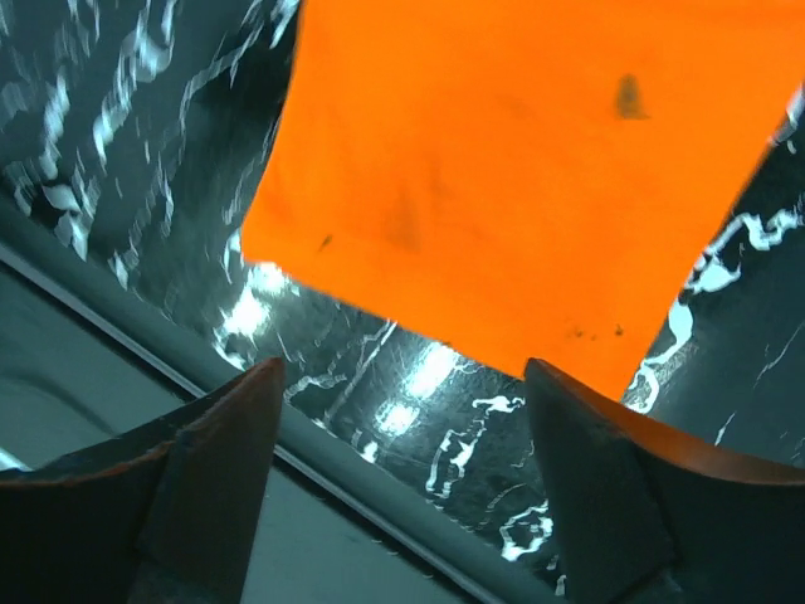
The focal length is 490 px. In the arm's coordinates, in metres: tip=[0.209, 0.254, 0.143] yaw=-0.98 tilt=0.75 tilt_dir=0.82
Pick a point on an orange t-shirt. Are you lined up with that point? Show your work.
Orange t-shirt: pixel (528, 164)
Going straight down, the gripper lands at: (446, 315)
Gap right in the picture ≈ 0.039 m
Gap up in the picture ≈ 0.073 m
Picture right, in the arm's axes = (cos(yaw), sin(yaw)) = (cos(-0.98), sin(-0.98)) = (0.557, -0.830)
Picture up, in the arm's axes = (-sin(yaw), cos(yaw)) = (0.830, 0.557)
Move = gap right × picture right + gap up × picture up = 0.039 × (0.557, -0.830) + 0.073 × (0.830, 0.557) = (0.082, 0.008) m
Goal = tip + move = (0.209, 0.254) + (0.082, 0.008) = (0.291, 0.262) m
Distance to move = √(0.082² + 0.008²) = 0.082 m
Lined up (within 0.02 m)? 0.082 ≥ 0.02, so no
